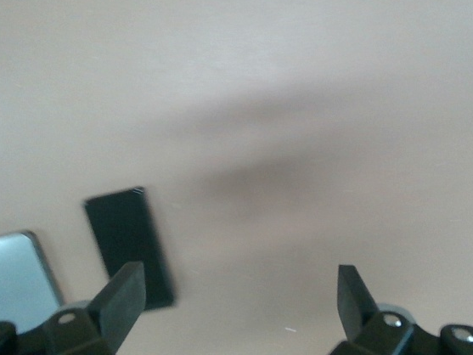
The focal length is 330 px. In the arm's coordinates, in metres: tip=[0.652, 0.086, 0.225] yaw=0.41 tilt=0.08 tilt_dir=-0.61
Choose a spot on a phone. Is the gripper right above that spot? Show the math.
Phone: at (120, 215)
Going straight down, the gripper lands at: (247, 168)
Gap right in the image ~ -0.153 m
Gap up in the image ~ -0.053 m
Image right, in the arm's axes = (cos(yaw), sin(yaw)) = (cos(0.41), sin(0.41)) = (0.917, 0.399)
Image up, in the arm's axes = (-sin(yaw), cos(yaw)) = (-0.399, 0.917)
Move = gap right * image right + gap up * image up = -0.153 * (0.917, 0.399) + (-0.053) * (-0.399, 0.917) = (-0.119, -0.110) m
Target = tip + move = (0.652, 0.086) + (-0.119, -0.110) = (0.533, -0.024) m
Length of the move = sqrt((-0.119)**2 + (-0.110)**2) = 0.162 m
Lined up (within 0.02 m)? 0.162 >= 0.02, so no
